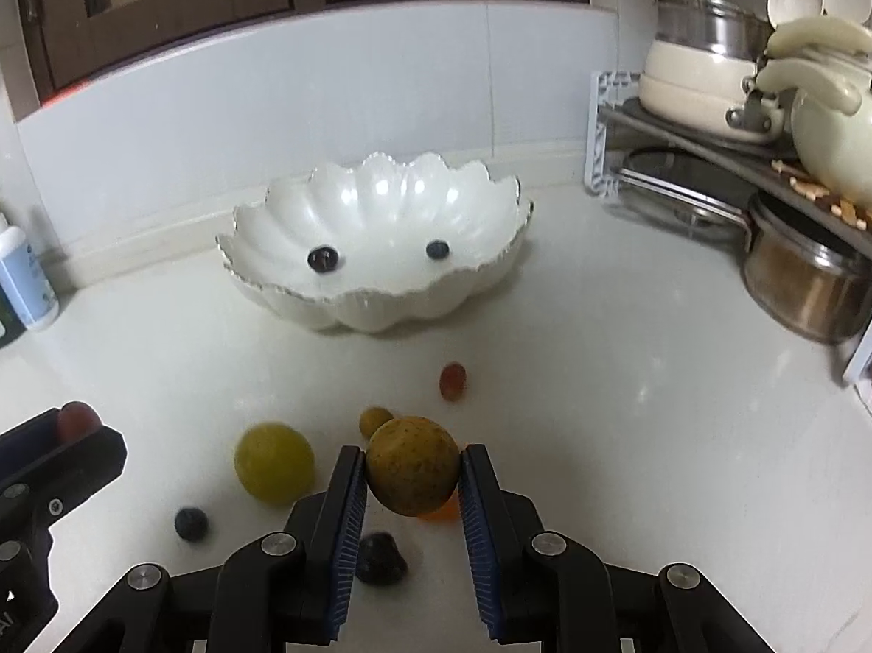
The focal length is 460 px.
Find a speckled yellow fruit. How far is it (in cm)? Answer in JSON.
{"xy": [413, 464], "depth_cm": 11.1}
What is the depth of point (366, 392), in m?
0.323
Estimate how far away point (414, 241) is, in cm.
46.5
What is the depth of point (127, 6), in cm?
36.8
